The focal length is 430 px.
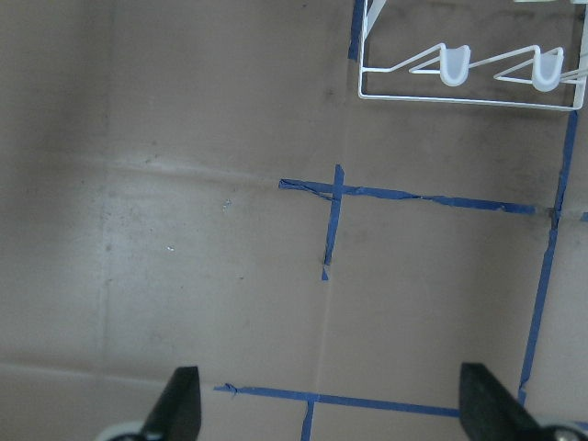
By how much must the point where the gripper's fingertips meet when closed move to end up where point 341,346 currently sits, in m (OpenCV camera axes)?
(0.040, 0.086, 0.327)

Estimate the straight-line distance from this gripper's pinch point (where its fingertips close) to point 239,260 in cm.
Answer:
32.5

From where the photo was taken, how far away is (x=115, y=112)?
0.457 metres

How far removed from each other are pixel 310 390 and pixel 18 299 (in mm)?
350

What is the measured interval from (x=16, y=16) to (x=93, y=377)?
1.330 ft

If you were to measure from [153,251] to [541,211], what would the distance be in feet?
1.404

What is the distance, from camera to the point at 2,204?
47.2 cm

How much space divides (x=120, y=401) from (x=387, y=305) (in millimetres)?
331

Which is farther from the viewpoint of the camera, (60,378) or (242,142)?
(60,378)

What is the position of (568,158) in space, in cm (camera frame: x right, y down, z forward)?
(29.2, -6.7, 45.6)

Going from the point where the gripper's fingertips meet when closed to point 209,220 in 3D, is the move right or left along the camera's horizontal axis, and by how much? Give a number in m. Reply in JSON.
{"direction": "left", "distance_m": 0.107}

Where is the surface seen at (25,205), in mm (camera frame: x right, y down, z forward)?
(-300, -17, 472)

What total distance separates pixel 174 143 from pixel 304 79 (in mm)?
155

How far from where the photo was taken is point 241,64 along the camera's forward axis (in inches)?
17.66

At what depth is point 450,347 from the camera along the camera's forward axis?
486mm

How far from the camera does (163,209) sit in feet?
1.542

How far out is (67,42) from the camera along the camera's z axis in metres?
0.448

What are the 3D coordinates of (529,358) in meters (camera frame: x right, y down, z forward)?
(0.267, 0.158, 0.486)

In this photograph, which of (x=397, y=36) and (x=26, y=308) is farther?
(x=26, y=308)

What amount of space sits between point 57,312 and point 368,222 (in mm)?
368

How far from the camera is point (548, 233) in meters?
0.467

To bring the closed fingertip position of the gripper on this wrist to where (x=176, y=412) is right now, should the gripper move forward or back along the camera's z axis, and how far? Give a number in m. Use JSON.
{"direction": "back", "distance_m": 0.042}

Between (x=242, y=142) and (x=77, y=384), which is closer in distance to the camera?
(x=242, y=142)

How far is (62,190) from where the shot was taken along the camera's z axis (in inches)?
18.46

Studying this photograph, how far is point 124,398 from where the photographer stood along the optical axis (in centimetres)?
50.0
